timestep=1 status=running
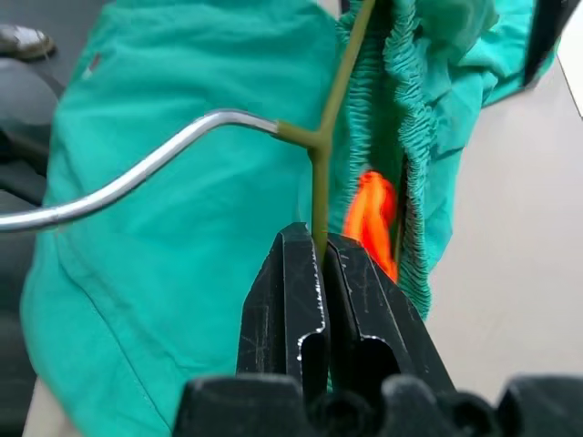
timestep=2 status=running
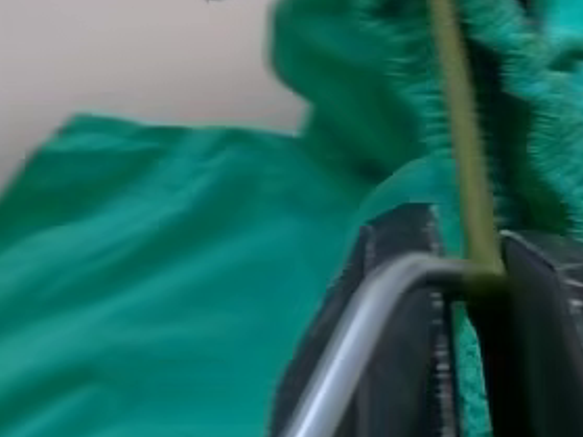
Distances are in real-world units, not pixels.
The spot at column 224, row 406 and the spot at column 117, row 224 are 4 in apart.
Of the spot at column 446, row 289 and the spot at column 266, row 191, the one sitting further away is the spot at column 266, row 191.
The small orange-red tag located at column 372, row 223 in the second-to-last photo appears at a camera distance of 5 in.
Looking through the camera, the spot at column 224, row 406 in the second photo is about 10 in away.
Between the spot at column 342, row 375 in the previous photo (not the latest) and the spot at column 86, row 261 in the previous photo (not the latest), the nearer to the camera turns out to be the spot at column 342, row 375 in the previous photo (not the latest).
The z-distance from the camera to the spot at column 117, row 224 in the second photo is 12 in.
